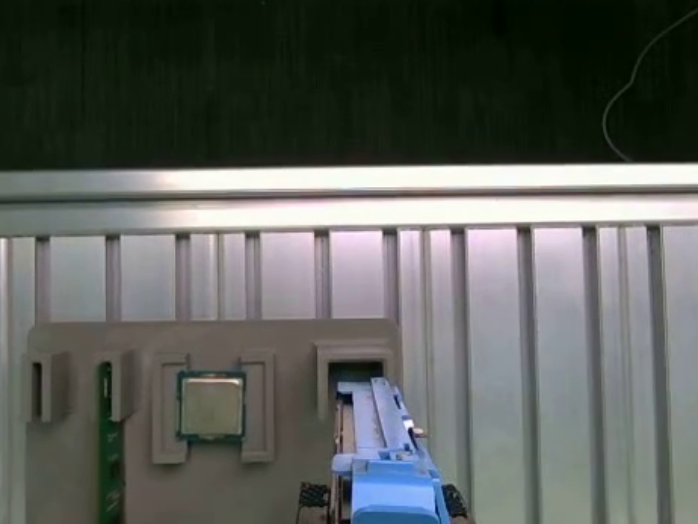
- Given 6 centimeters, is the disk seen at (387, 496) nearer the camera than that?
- No
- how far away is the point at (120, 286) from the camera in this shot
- 33.9 centimeters
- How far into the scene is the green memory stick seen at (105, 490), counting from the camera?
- 30.6 centimeters
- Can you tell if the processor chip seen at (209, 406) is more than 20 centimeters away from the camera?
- Yes
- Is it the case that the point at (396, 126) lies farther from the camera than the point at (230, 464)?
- Yes
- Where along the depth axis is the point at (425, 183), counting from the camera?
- 35.0 centimeters
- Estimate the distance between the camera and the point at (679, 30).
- 121.8 centimeters
